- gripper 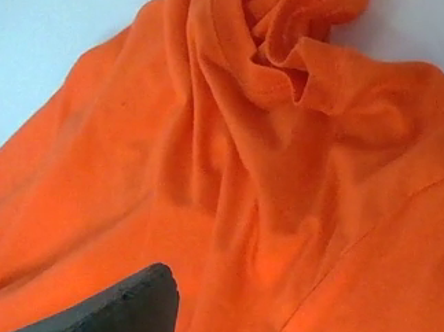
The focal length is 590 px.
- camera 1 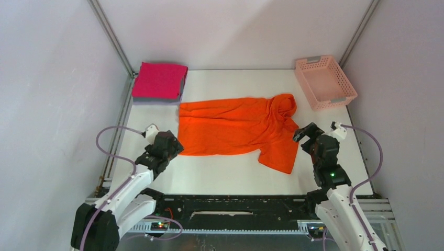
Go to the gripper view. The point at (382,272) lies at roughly 276 mm from the camera.
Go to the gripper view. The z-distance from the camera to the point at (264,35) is 354 mm.
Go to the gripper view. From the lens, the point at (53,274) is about 435 mm away.
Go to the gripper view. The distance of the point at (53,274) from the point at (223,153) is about 165 mm.
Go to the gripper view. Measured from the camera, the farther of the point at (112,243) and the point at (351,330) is the point at (112,243).
